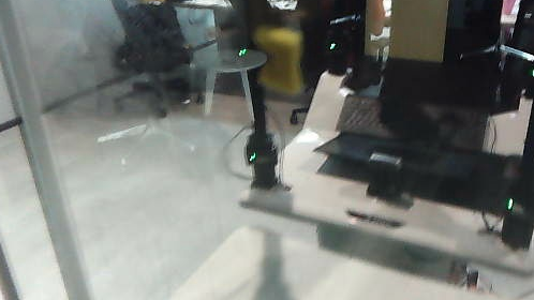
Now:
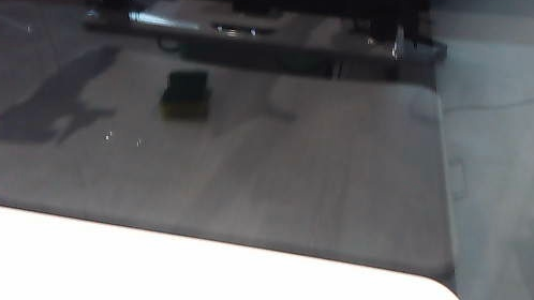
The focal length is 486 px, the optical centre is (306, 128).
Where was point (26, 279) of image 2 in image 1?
out of view
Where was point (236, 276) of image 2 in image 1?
out of view
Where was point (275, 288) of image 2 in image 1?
out of view
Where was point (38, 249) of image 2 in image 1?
out of view
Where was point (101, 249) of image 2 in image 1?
out of view
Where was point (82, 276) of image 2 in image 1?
out of view
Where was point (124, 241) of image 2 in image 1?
out of view
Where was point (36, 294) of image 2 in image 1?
out of view
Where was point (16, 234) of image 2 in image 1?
out of view
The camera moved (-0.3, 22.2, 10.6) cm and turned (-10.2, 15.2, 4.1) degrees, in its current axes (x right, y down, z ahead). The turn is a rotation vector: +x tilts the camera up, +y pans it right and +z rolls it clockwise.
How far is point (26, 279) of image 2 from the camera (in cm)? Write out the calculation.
Same point in image 1: out of view, so can't triangulate
Depth: about 52.9 cm
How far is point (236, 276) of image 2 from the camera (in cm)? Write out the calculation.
Same point in image 1: out of view, so can't triangulate
Depth: about 54.9 cm
